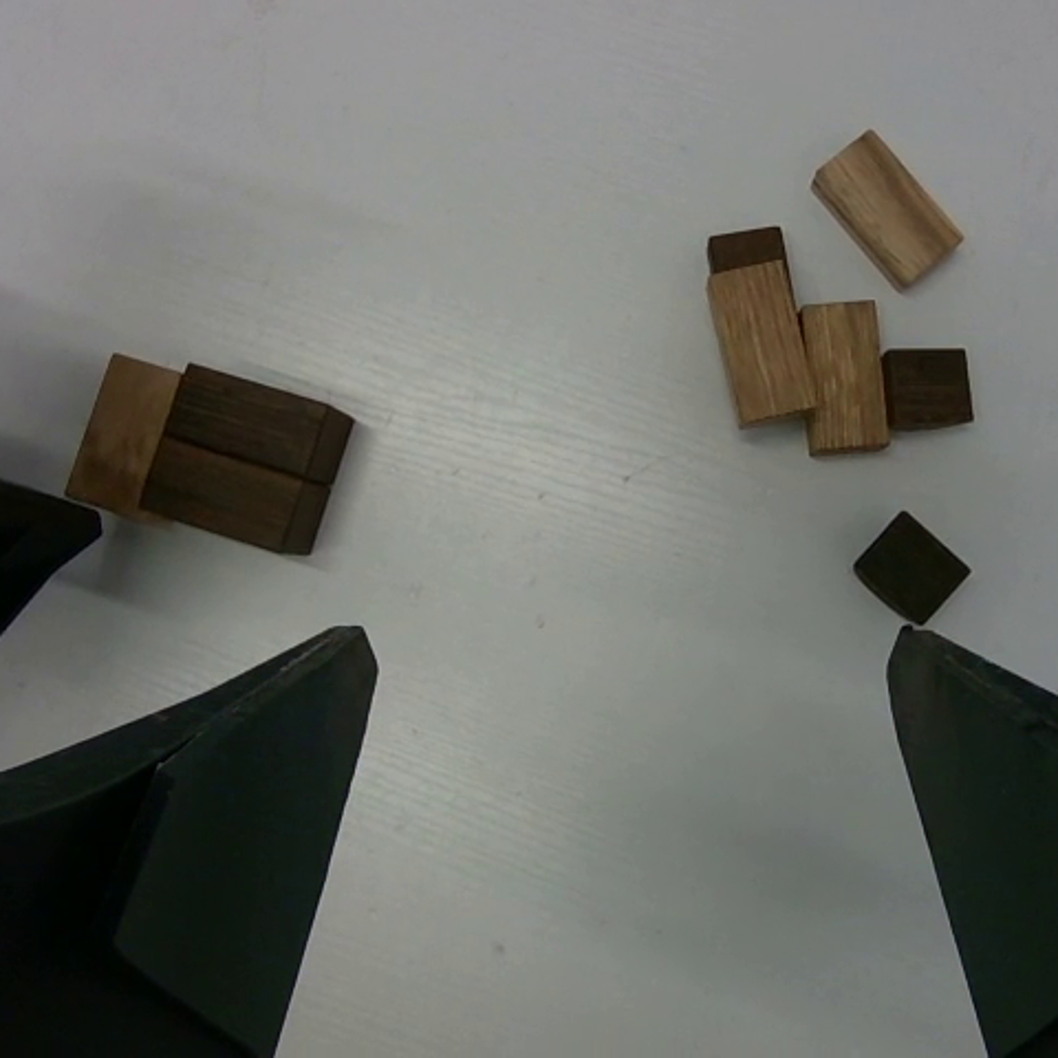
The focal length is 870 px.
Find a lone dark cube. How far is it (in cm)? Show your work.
Position in the image: (911, 567)
Endpoints: (875, 538), (945, 602)
Span in the image = √((945 − 875)² + (602 − 538)²) = 95 px
Physical span ≈ 3.6 cm
Distance from the camera = focal length × physical span / span in the image = 870 × 3.6 / 95 = 33.0 cm
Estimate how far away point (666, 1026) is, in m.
0.342
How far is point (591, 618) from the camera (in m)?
0.353
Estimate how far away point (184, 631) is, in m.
0.357
